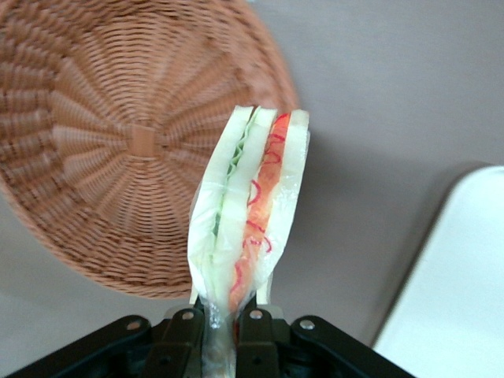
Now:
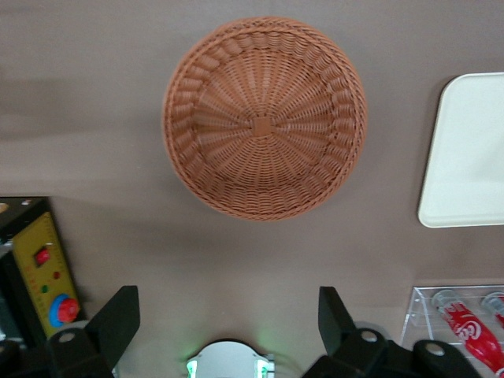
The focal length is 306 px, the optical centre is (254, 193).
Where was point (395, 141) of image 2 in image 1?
[354, 236]
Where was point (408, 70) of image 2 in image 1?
[403, 127]
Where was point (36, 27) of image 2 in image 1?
out of view
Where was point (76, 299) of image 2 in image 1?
out of view
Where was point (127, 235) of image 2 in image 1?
out of view
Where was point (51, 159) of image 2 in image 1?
out of view
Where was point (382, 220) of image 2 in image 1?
hidden
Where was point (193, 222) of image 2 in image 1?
[35, 246]
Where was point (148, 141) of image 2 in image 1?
out of view
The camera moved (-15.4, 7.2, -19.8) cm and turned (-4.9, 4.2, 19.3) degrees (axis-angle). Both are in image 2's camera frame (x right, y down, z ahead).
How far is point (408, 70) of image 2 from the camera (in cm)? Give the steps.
Same point in image 1: (403, 127)
Lens distortion: small
Corrected for the turn = (403, 127) rotated by (4.9, -4.2, -19.3) degrees = (346, 60)
Shift in x = 346 - 408 = -62 px
Pixels from centre = 346 - 254 = 92 px
Depth = (focal length * move right - pixels from centre * move ahead) / shift = (306 * (-15.4) - 92 * (-19.8)) / (-62) = (-4712.4 - (-1821.6)) / (-62) = -2890.8 / (-62) = 46.6 cm
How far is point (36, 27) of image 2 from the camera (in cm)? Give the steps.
Same point in image 1: out of view, so can't triangulate
Depth ≈ 43.1 cm
